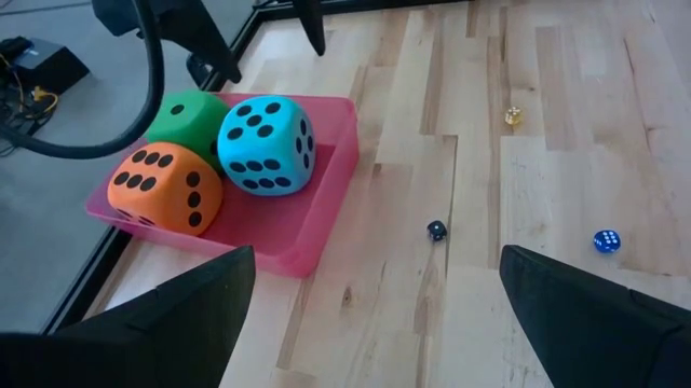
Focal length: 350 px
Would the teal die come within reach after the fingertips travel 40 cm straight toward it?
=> Yes
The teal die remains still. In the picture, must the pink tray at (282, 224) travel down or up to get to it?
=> up
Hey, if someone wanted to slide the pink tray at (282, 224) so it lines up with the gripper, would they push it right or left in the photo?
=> right
